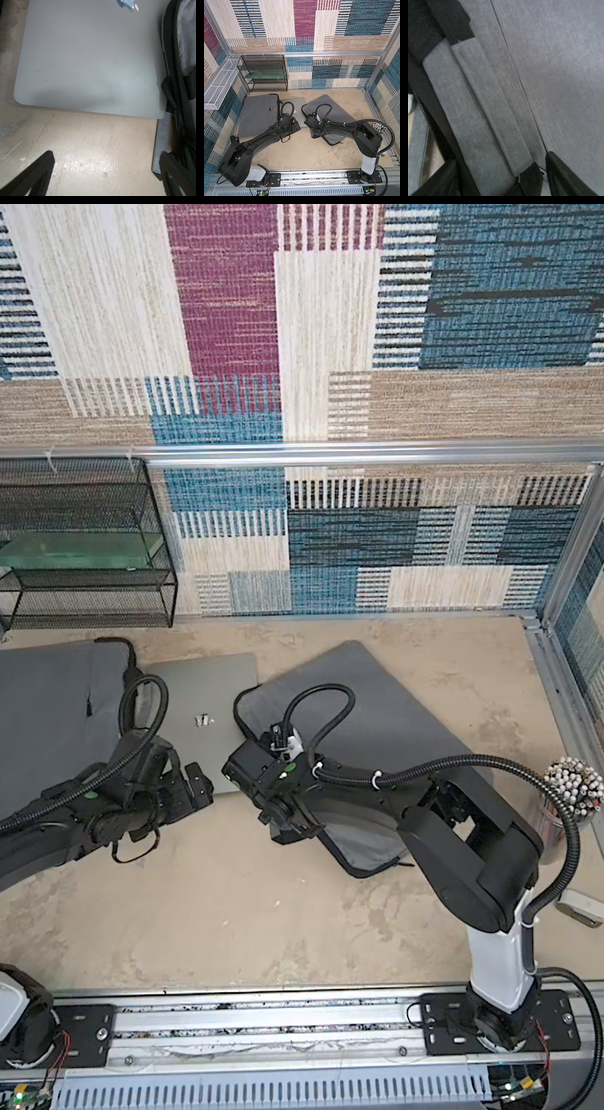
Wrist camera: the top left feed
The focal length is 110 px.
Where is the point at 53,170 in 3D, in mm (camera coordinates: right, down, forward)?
(-51, 80, 137)

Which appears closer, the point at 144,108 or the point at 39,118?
the point at 39,118

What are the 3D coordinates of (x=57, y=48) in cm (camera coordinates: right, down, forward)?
(-4.3, -5.0, 12.4)

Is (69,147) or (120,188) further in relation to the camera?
(120,188)

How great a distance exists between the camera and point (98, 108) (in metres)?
0.139

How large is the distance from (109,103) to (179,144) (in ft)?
0.504

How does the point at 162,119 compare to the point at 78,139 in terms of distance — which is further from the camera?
the point at 162,119

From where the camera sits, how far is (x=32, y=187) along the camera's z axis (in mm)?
72

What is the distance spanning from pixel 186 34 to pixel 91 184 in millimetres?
248

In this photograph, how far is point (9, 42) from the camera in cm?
11.9

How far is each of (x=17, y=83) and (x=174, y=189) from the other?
0.159 m

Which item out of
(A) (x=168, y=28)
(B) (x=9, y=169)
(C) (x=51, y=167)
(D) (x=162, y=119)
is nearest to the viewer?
(C) (x=51, y=167)

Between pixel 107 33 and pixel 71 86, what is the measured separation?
0.262 ft

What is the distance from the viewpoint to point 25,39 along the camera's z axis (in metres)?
0.115

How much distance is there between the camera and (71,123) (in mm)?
142

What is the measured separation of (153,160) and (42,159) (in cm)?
18.1

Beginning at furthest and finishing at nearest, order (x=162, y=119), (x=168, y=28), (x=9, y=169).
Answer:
(x=162, y=119), (x=168, y=28), (x=9, y=169)

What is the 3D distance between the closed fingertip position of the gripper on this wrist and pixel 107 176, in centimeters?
8.5

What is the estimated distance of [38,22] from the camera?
0.117 m

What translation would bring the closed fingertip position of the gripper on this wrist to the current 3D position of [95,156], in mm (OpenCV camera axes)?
(-13, 26, 57)

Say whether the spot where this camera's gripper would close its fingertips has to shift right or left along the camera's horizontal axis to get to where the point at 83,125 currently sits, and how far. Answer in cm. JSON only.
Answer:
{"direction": "left", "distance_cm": 2.8}

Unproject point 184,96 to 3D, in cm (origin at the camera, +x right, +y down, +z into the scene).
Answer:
(13.4, -0.2, 15.5)

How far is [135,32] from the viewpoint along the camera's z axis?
152 millimetres

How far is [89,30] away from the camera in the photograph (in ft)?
0.437

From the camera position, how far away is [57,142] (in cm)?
13.7

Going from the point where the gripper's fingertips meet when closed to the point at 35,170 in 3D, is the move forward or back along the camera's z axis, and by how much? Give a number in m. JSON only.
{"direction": "back", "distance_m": 0.019}

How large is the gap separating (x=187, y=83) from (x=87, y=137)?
0.162 m
